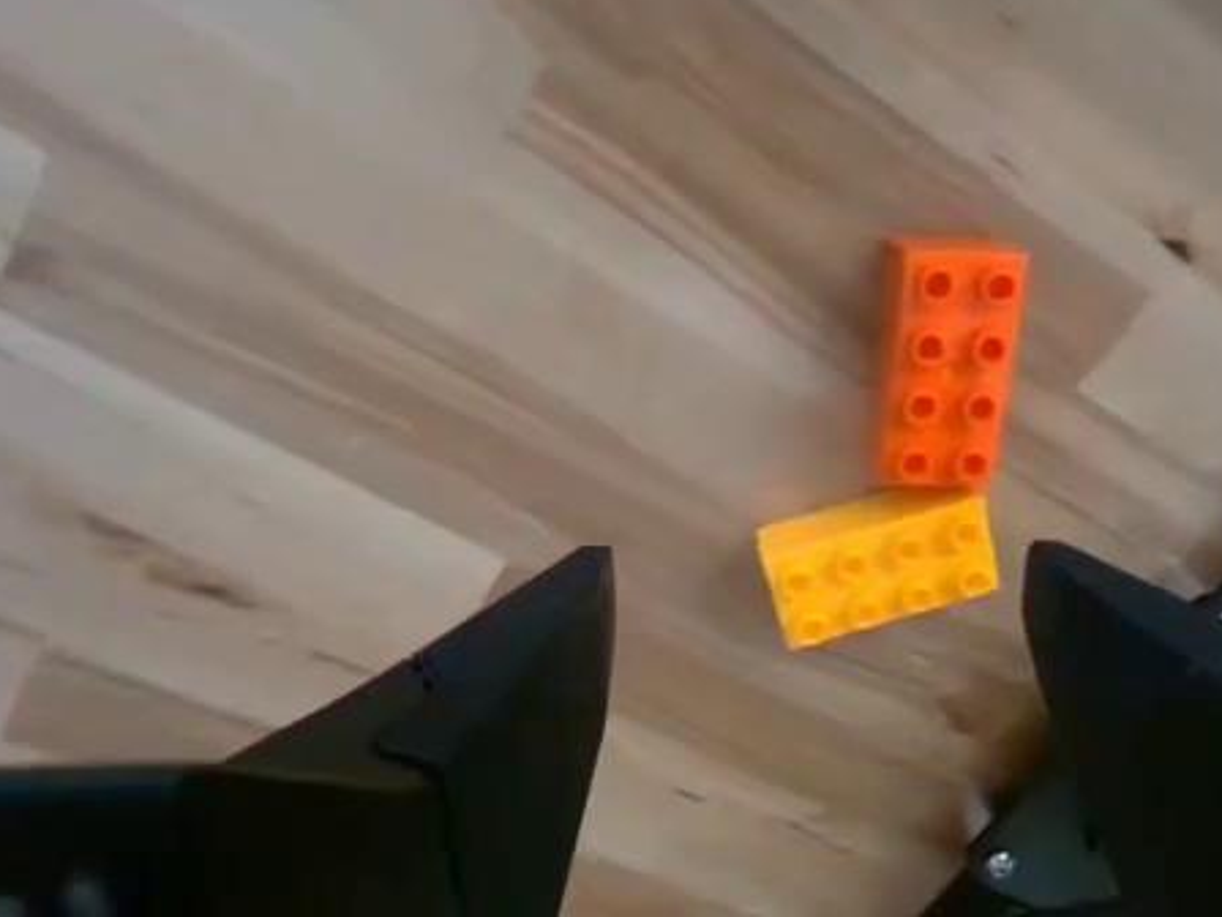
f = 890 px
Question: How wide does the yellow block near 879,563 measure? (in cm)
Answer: Looks like 3.6 cm.

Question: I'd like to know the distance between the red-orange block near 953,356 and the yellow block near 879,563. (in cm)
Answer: roughly 6.2 cm

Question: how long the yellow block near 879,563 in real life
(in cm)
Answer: 6.4 cm.

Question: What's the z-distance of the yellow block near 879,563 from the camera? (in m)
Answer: 0.248 m from the camera.

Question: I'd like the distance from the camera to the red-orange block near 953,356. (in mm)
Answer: The red-orange block near 953,356 sits about 229 mm away.

